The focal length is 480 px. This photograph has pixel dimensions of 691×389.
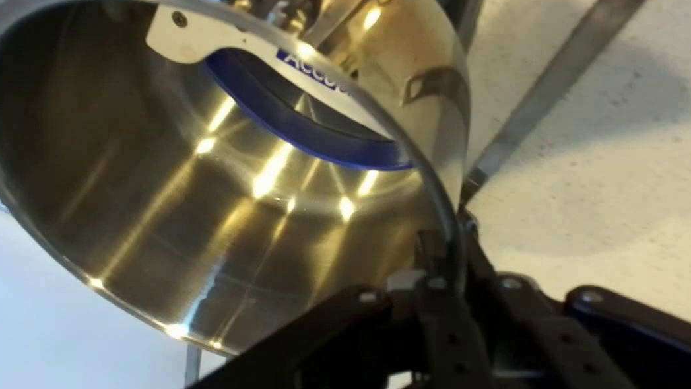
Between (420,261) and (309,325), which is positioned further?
(420,261)

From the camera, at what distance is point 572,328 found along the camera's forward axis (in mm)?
99

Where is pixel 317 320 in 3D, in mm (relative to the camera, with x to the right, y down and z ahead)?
(-6, 29, 110)

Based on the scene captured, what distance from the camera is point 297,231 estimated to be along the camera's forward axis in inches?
9.62

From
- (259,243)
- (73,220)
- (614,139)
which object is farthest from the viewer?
(614,139)

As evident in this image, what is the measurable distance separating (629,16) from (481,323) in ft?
0.712

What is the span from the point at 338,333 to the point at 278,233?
0.143m

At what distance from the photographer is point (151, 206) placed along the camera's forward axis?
0.723ft

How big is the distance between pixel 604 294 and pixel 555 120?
0.226 metres

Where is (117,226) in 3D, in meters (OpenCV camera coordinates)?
(-0.098, 0.014, 0.209)

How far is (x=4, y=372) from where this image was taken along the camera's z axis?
0.659m

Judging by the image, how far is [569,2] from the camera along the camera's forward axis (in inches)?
10.51

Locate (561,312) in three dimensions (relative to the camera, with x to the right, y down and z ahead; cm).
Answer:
(5.4, 2.9, 11.9)

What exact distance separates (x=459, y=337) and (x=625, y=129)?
26.5 centimetres

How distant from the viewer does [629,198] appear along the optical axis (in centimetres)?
33.4

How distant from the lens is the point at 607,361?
89mm

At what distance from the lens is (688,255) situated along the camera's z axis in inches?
13.59

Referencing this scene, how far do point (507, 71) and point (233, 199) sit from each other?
0.624ft

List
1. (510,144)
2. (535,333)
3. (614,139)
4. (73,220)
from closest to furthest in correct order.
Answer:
1. (535,333)
2. (73,220)
3. (614,139)
4. (510,144)

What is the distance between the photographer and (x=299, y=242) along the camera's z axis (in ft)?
0.793

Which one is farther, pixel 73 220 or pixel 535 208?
pixel 535 208

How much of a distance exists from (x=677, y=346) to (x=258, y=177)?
190 millimetres

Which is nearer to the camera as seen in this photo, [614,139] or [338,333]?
[338,333]
